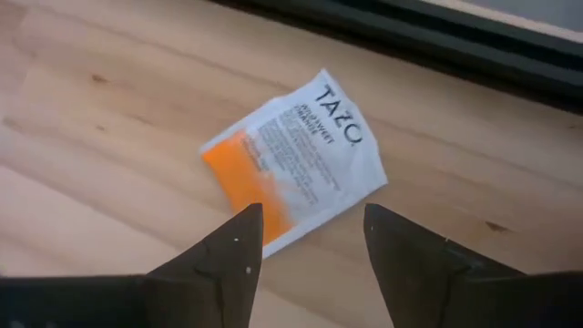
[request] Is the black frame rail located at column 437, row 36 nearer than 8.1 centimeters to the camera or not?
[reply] Nope.
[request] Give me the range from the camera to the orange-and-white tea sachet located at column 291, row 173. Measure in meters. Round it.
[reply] 0.15
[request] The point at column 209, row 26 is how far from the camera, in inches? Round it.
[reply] 7
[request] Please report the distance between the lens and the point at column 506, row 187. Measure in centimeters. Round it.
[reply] 14
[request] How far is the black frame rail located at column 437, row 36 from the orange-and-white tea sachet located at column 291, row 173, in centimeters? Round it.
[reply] 9
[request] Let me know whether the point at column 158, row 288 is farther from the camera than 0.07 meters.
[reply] Nope.
